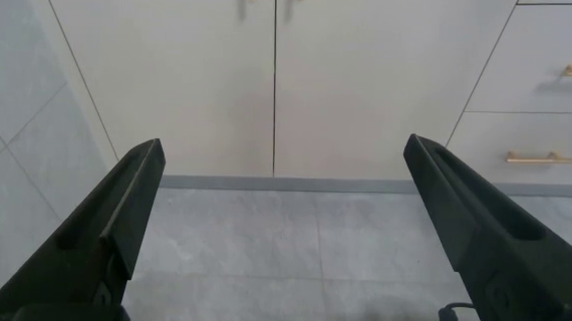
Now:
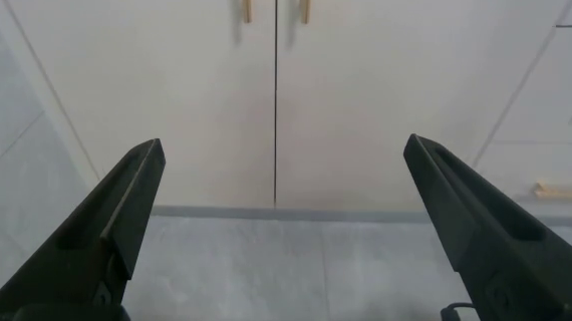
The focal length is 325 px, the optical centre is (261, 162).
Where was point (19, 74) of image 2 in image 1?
[47, 46]
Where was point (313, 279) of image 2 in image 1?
[308, 241]
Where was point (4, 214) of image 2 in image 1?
[34, 168]
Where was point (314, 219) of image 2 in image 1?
[309, 190]
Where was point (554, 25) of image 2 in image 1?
[515, 3]
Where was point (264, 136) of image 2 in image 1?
[264, 106]
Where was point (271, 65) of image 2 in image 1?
[271, 39]
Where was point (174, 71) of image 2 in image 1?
[185, 44]
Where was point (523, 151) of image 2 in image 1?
[495, 121]
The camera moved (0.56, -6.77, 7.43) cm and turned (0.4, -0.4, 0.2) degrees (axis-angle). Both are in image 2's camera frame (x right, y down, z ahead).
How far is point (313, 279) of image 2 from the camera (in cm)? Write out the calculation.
Same point in image 1: (308, 241)
Lens distortion: small
Corrected for the turn = (308, 241) rotated by (-0.4, 0.4, -0.2) degrees = (311, 243)
Shift in y = 243 - 279 = -36 px
Pixels from centre = 243 - 162 = 81 px
Depth = (focal length * move down - pixels from centre * move ahead) / shift = (325 * (-6.77) - 81 * 7.43) / (-36) = (-2200.25 - 601.83) / (-36) = -2802.08 / (-36) = 77.8 cm
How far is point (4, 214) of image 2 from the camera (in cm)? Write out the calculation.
Same point in image 1: (34, 168)
Lens distortion: small
Corrected for the turn = (34, 168) rotated by (-0.4, 0.4, -0.2) degrees = (37, 171)
Shift in y = 171 - 214 = -43 px
Pixels from centre = 171 - 162 = 9 px
Depth = (focal length * move down - pixels from centre * move ahead) / shift = (325 * (-6.77) - 9 * 7.43) / (-43) = (-2200.25 - 66.87) / (-43) = -2267.12 / (-43) = 52.7 cm
